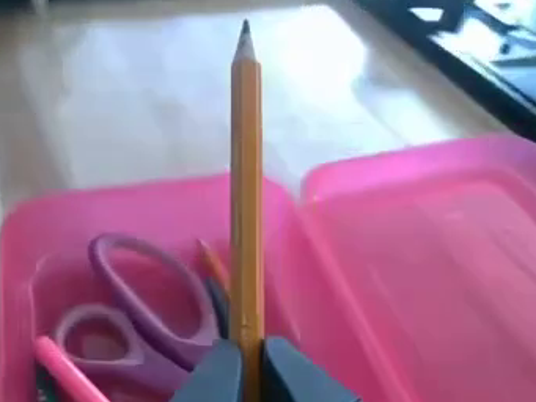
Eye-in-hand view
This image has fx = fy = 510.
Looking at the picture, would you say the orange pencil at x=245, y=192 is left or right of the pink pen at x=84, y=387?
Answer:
right
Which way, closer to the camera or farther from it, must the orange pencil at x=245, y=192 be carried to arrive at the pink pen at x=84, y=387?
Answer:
farther
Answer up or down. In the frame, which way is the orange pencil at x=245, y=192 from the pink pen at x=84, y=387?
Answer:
up
